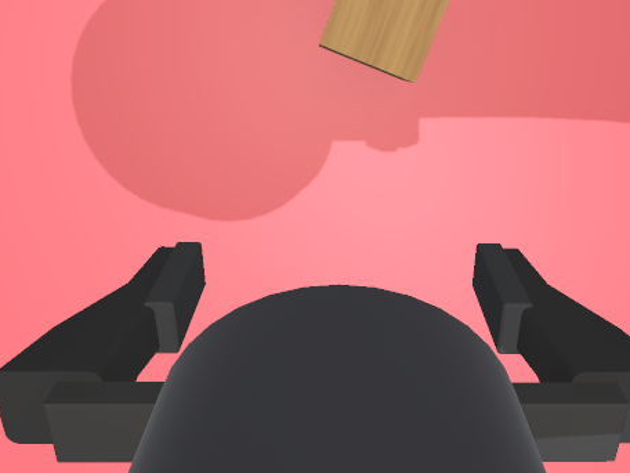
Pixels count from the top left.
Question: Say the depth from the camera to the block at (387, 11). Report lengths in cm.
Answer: 17.5 centimetres.

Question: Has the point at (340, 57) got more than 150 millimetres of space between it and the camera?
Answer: Yes.

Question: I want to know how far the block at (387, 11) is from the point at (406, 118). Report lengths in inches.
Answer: 1.9 inches.

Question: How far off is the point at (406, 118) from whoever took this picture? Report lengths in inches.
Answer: 8.4 inches.

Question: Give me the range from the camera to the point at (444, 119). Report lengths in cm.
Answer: 21.4 centimetres.

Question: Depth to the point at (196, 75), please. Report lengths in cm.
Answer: 21.0 centimetres.

